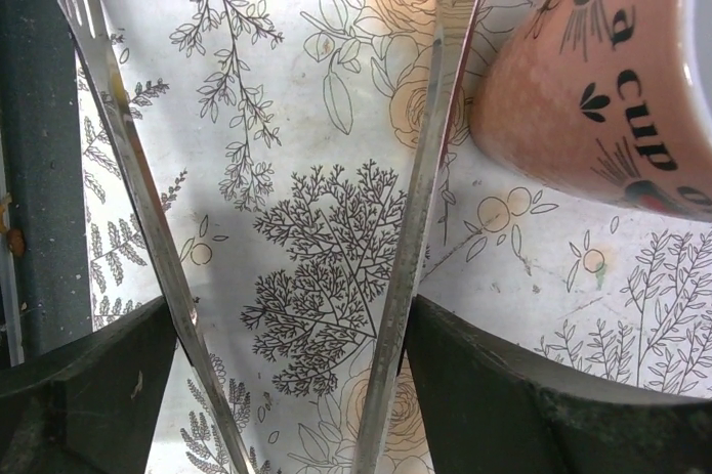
- would 100 mm of forward travel leave the gripper short of the floral cloth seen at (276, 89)
= no
- Determine whether the gripper is lined up with the floral cloth to a tolerance of 30 mm.
= no
